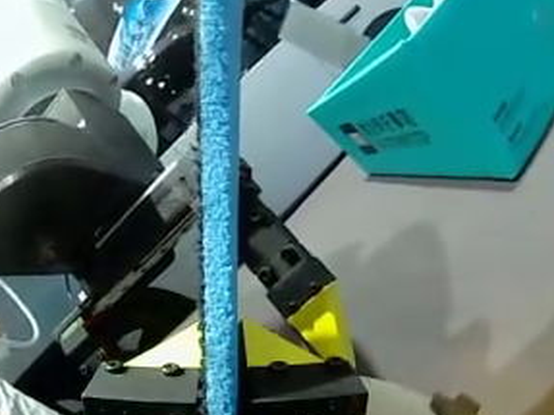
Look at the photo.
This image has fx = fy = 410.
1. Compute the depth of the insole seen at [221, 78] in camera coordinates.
6.6cm.
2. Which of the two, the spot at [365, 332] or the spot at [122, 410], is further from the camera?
The spot at [365, 332].
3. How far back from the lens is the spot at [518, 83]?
27.9cm.
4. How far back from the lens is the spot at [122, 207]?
16.9cm.
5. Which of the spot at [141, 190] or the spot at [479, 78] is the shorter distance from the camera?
The spot at [141, 190].
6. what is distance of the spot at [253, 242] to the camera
16.3cm.
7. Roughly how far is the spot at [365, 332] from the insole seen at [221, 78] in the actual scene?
29.3cm.
